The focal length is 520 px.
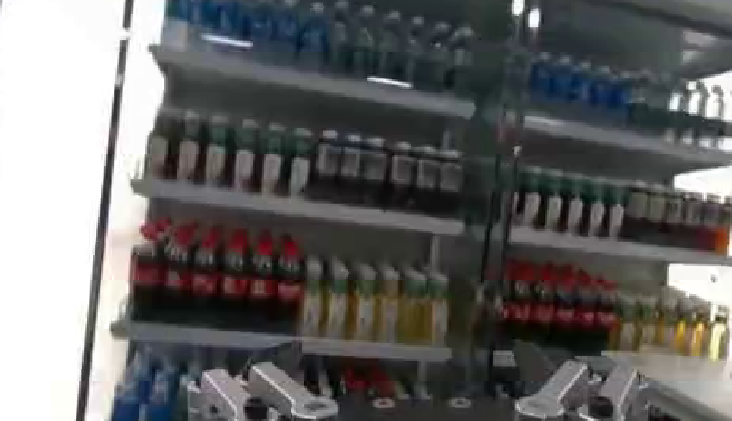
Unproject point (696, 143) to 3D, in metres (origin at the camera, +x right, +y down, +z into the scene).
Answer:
(1.115, -0.226, 1.721)

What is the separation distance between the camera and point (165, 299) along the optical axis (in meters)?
1.34

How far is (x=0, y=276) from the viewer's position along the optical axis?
5.967ft

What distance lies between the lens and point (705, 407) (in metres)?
1.04

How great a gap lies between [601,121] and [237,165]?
1.14 metres

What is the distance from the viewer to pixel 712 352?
5.342 feet

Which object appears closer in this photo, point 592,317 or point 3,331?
point 592,317

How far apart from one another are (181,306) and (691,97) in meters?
1.73

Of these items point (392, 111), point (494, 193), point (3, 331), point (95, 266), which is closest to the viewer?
point (95, 266)

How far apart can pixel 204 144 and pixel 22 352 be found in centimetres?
111.7

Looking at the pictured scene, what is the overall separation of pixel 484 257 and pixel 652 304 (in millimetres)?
657

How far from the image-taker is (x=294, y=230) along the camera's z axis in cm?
169.4

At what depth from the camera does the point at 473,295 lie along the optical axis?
4.550 ft

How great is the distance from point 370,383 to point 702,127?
137.4 cm

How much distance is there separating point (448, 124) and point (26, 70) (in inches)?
57.33

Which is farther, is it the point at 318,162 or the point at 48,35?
the point at 48,35

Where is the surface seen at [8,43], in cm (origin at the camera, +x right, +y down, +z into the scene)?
(-121.5, -56.7, 181.4)

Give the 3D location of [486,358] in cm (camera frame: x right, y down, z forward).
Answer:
(31.5, 38.7, 134.6)

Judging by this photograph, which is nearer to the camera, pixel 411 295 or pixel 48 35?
pixel 411 295

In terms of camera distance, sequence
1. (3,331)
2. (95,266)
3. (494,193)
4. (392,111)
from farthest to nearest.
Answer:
(3,331) → (392,111) → (494,193) → (95,266)

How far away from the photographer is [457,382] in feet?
4.65

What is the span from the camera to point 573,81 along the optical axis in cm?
161.7

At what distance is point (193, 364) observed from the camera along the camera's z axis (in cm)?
143.0
